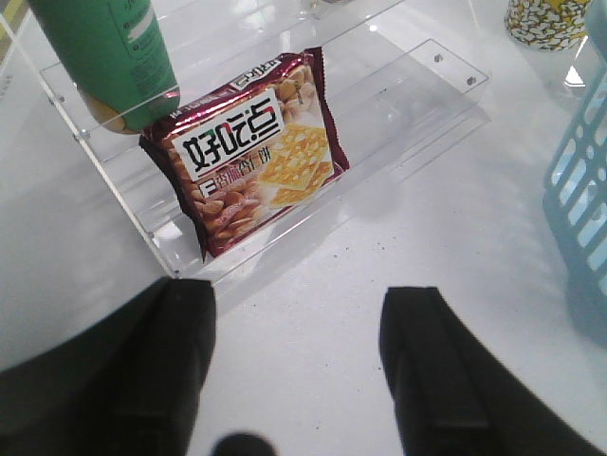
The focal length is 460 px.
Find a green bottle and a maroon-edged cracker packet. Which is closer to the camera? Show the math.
Green bottle: pixel (108, 43), depth: about 27.4 cm
Maroon-edged cracker packet: pixel (248, 152), depth: about 33.6 cm
Depths: 27.4 < 33.6
Answer: green bottle
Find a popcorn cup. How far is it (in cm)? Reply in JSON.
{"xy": [544, 24], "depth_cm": 49.0}
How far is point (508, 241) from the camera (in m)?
0.392
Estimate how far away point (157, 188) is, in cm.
43.5
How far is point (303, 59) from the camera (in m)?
0.337
